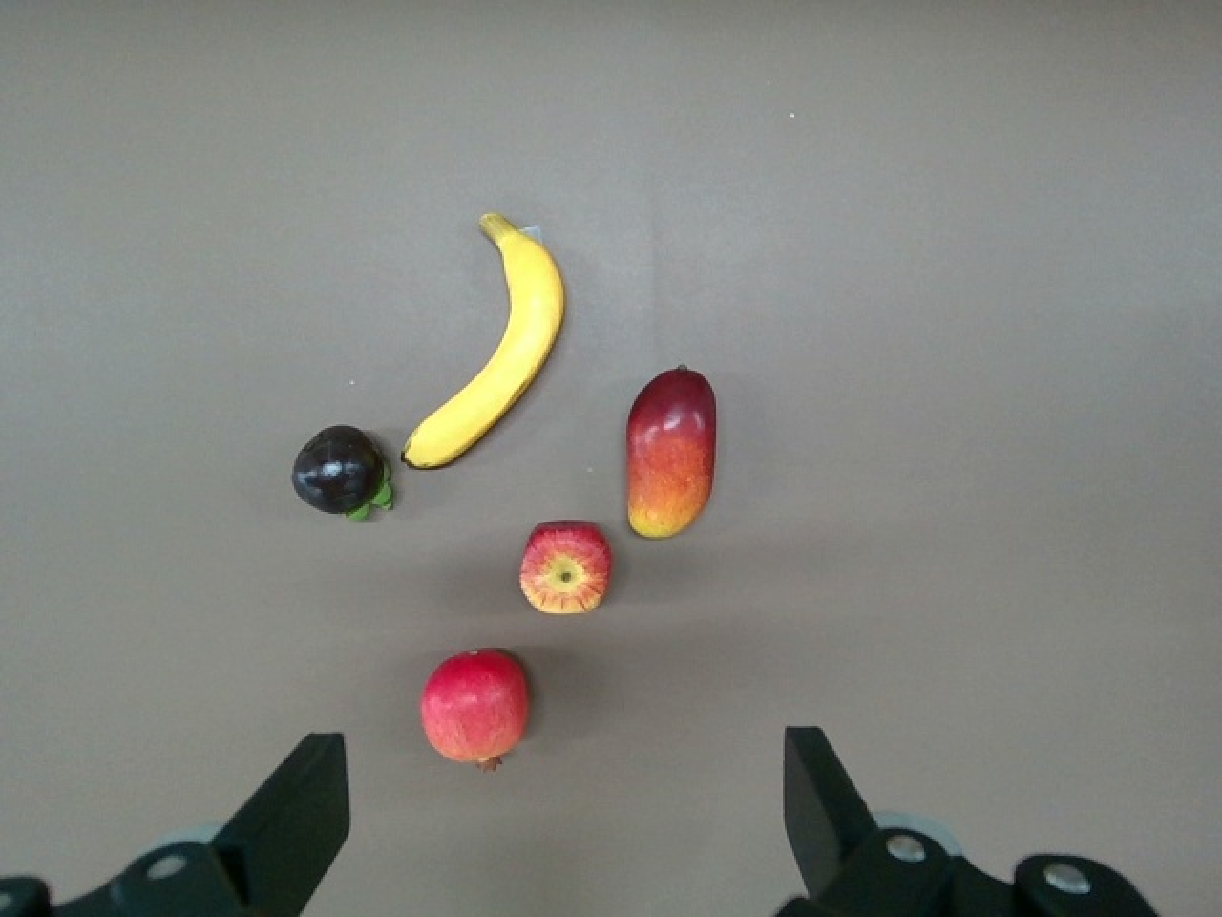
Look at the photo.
(1) I need the width of the plain red round fruit at [472, 702].
Solution: The width of the plain red round fruit at [472, 702] is 7.6 cm.
(2) Would a 3 cm slot accommodate the apple at [566, 558] widthwise? True or false?
Solution: False
(3) So how far away from us is the apple at [566, 558] in this picture?
Solution: The depth of the apple at [566, 558] is 50.6 cm.
(4) Distance between the apple at [566, 558] and the plain red round fruit at [472, 702] please
Solution: In the real scene, the apple at [566, 558] and the plain red round fruit at [472, 702] are separated by 12.0 cm, point to point.
